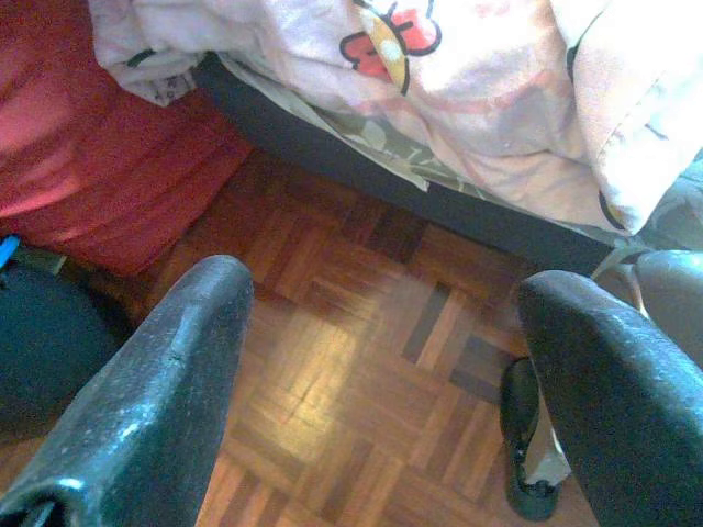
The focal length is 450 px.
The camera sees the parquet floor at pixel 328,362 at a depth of 67 centimetres.
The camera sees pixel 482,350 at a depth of 63 centimetres.
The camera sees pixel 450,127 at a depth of 31 centimetres.
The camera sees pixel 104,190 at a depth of 58 centimetres.
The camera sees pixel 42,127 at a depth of 48 centimetres.
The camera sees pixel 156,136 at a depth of 60 centimetres.
